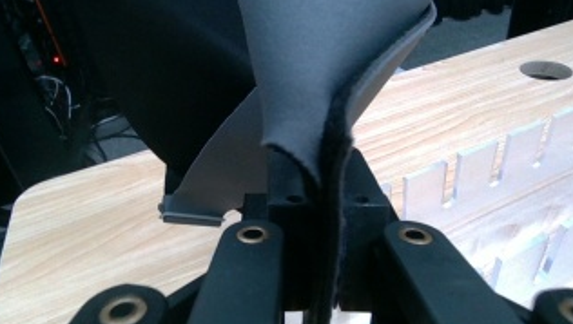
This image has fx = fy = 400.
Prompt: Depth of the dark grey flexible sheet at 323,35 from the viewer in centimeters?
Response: 7.8 centimeters

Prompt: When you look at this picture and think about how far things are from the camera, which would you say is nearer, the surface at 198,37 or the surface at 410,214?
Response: The surface at 198,37

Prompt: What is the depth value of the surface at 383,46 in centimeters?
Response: 8.1 centimeters

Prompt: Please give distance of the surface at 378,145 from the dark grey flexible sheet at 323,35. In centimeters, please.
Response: 29.2 centimeters

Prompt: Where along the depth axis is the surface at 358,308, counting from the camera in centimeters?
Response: 8.3 centimeters

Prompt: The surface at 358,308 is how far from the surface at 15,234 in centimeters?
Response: 32.9 centimeters

